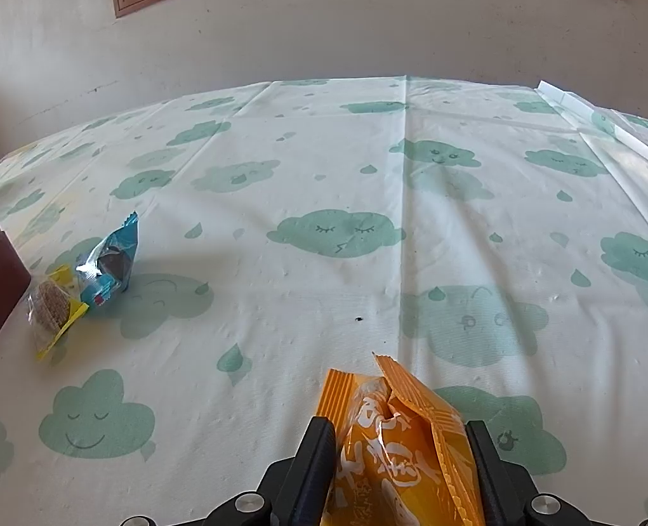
what is distance of the orange snack packet at column 395, row 471 to the camera
[inches] Digits only. -> 3.2
Tell me how far into the scene the cloud-print tablecloth at column 457, row 217 sits, measured from the camera. [inches] Digits only. -> 8.3
In three-dimensional space, how far apart are the blue candy at column 112, row 263 and the orange snack packet at column 395, row 471 (inches)? Digits only. -> 6.8
The blue candy at column 112, row 263 is how far from the camera (inches)? Digits only. -> 7.3
Depth-wise, which is further back, the point at column 136, row 453 or the point at column 565, row 138? -> point at column 565, row 138
Check the photo: how much farther is the point at column 308, row 213 than the point at column 527, row 259 (inches)? Digits only. -> 2.0
